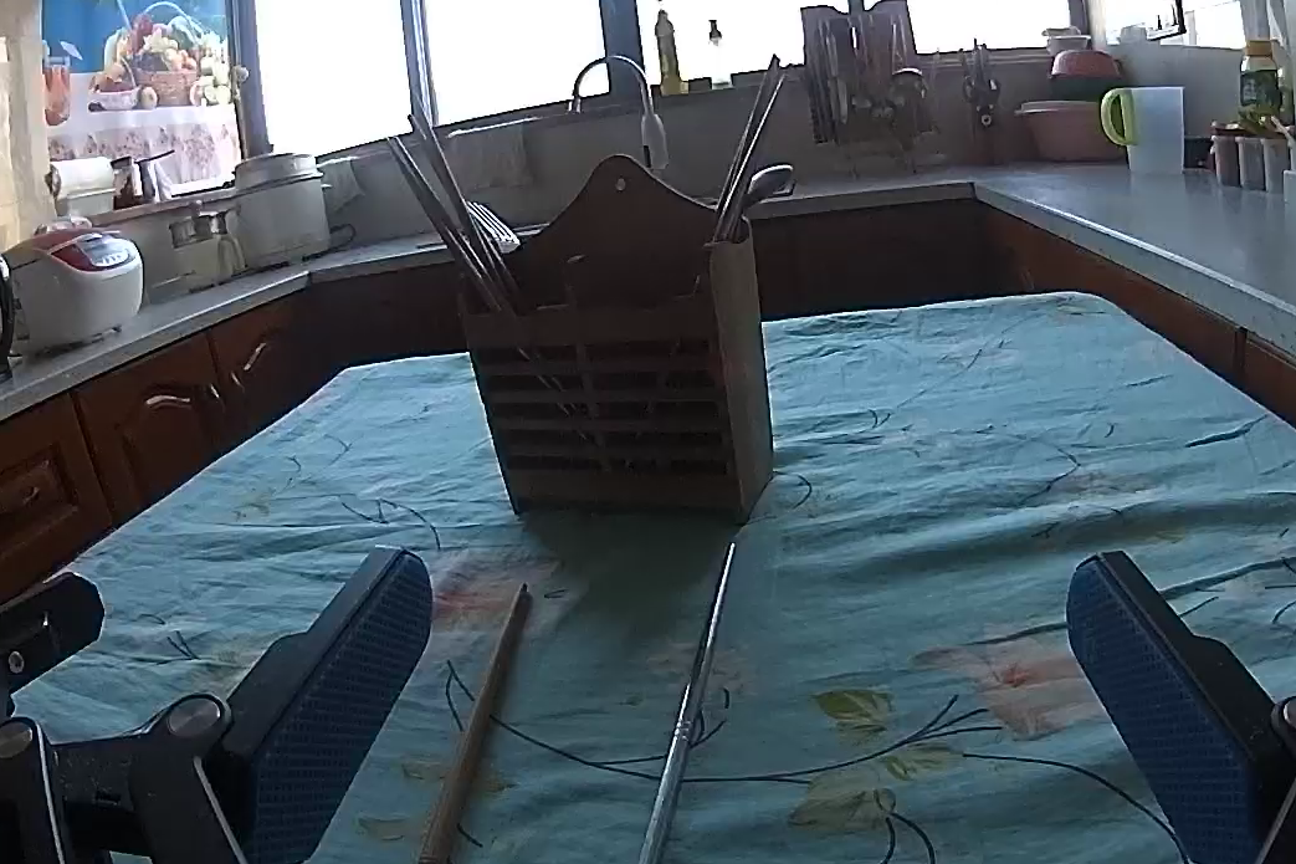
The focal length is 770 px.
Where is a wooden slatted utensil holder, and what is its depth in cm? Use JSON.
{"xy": [628, 389], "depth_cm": 37.5}
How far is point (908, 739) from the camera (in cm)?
21.6
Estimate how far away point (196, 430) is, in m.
1.126
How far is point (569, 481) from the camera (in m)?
0.402
